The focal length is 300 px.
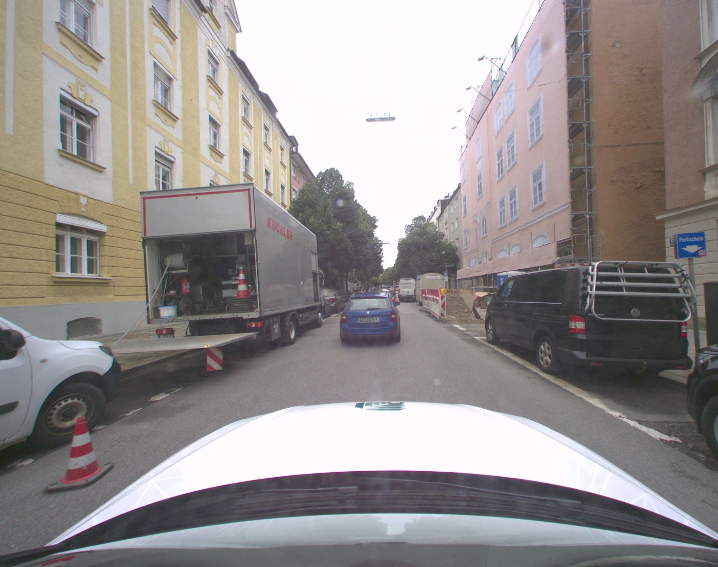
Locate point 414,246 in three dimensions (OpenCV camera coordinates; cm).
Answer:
(726, -472, 3917)

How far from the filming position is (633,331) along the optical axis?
14.6 ft

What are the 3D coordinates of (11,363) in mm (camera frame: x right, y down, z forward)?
(-3160, 719, 2939)

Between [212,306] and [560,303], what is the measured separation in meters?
7.88

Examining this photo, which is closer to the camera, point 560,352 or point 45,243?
point 560,352

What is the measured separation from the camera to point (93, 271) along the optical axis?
1110 cm

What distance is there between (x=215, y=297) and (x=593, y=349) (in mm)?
8421

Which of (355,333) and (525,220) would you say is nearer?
(355,333)

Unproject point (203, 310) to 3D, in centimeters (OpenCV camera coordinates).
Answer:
(-387, 67, 780)

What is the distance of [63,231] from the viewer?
32.6 ft

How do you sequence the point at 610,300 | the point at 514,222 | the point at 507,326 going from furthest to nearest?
the point at 514,222 → the point at 507,326 → the point at 610,300

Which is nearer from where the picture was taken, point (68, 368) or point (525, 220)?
point (68, 368)

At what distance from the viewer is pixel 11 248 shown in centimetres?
842

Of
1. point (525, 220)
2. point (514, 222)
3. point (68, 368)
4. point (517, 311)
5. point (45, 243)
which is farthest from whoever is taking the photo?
point (514, 222)

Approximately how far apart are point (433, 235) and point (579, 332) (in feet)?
119

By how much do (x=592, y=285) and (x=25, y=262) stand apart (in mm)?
13257

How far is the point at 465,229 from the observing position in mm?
31282

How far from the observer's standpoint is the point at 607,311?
4532 mm

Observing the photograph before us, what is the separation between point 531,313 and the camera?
18.7ft

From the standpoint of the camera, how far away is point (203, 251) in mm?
8341

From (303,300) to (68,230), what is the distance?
7.60 m

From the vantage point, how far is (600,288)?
15.0 ft

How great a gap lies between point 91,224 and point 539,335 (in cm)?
1360
